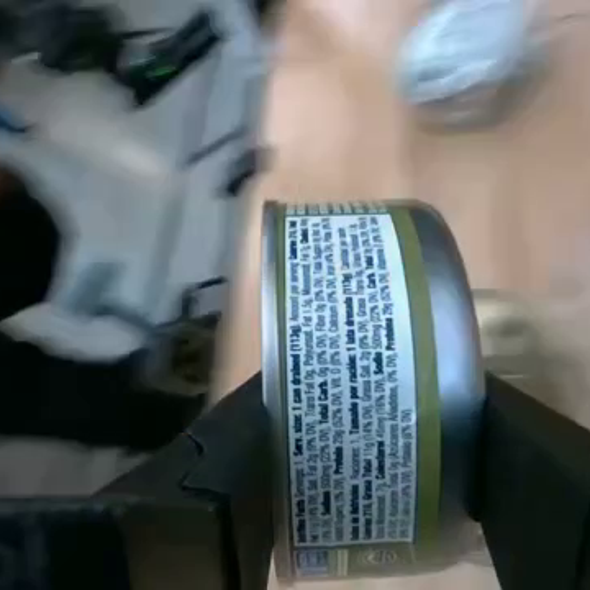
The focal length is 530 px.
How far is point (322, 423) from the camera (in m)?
0.082
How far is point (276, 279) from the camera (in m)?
0.091
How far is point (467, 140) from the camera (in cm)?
31.3
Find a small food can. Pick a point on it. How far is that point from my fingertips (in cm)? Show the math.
Where the fingertips would meet: at (366, 390), depth ≈ 10.9 cm
Small food can: at (353, 385), depth ≈ 8.3 cm
Forward = object depth − fingertip depth = 8.3 − 10.9 = -2.6 cm
Right of the fingertips ≈ -0.5 cm
Down from the fingertips ≈ -0.5 cm
Total distance = √(forward² + right² + down²) = √((-2.6)² + (-0.5)² + (-0.5)²) = 2.7 cm
